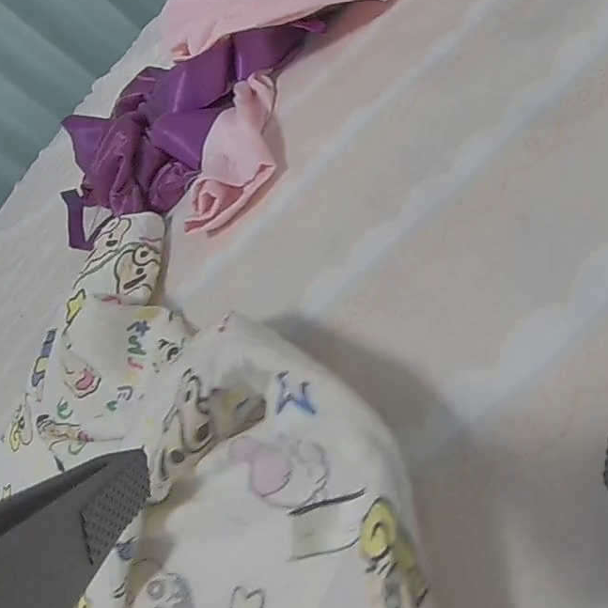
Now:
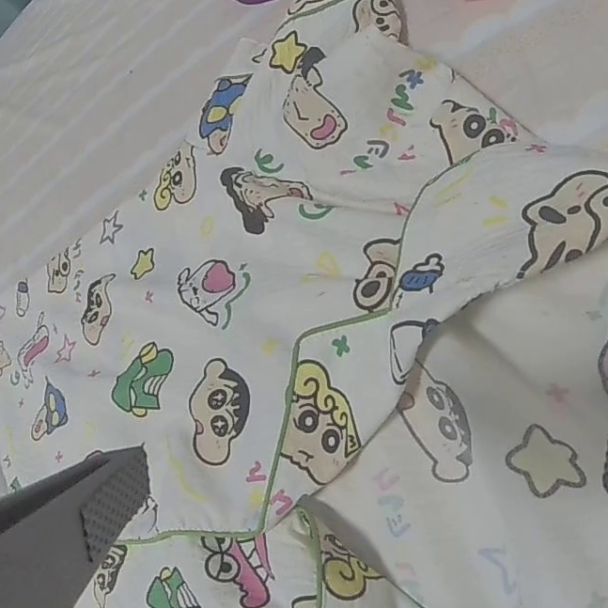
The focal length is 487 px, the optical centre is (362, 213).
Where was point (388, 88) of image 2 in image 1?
[124, 339]
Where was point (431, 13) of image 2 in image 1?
[183, 255]
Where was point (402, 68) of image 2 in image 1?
[132, 320]
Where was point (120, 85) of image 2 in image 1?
[14, 328]
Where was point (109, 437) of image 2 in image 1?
out of view
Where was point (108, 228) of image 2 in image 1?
out of view
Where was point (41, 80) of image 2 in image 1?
out of view
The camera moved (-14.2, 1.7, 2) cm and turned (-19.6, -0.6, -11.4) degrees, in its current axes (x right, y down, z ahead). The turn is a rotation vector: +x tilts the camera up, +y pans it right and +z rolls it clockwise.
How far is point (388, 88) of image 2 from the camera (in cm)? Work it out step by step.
In image 1: (124, 339)
Lens distortion: too large to triangulate
Depth ≈ 22.3 cm
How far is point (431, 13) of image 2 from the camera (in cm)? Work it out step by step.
In image 1: (183, 255)
Lens distortion: too large to triangulate
Depth ≈ 26.4 cm
